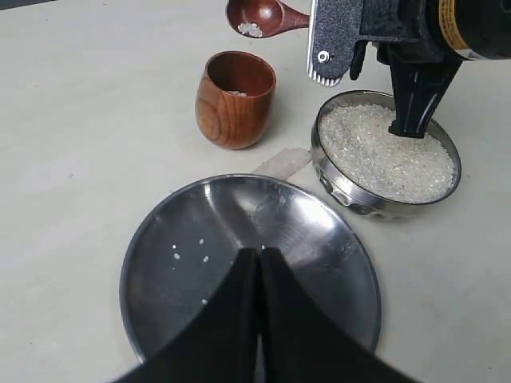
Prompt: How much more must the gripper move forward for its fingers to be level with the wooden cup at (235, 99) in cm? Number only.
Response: 23.8

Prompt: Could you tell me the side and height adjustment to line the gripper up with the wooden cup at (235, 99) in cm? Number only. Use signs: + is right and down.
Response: [-1.8, -1.3]

